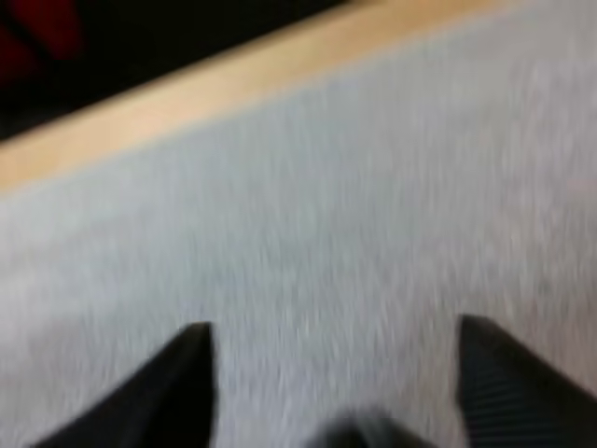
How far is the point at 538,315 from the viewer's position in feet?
0.803

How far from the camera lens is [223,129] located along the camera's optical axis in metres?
0.374

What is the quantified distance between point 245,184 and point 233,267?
55 millimetres

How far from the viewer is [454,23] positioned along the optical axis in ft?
1.117

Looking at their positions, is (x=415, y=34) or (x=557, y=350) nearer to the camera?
(x=557, y=350)

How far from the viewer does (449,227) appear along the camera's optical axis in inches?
11.00

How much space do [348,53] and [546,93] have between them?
0.416 feet

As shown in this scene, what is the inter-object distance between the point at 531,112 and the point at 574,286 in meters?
0.096

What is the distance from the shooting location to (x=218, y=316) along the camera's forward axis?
30.7 centimetres

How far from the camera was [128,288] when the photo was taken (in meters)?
0.342

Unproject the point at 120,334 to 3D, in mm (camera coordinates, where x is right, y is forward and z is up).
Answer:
(-106, 329, -59)

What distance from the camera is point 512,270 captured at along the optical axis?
258mm

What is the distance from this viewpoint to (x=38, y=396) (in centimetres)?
33.2

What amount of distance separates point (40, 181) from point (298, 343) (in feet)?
0.837

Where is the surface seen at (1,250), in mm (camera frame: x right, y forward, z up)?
(-214, 403, -13)

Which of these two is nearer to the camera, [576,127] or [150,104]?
[576,127]

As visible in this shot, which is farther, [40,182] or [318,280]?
[40,182]

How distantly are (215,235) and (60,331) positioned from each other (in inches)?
4.47

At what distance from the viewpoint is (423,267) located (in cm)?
27.5

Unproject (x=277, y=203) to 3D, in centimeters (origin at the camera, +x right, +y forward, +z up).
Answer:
(-1.6, 32.7, 1.7)

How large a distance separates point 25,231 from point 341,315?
0.822 feet
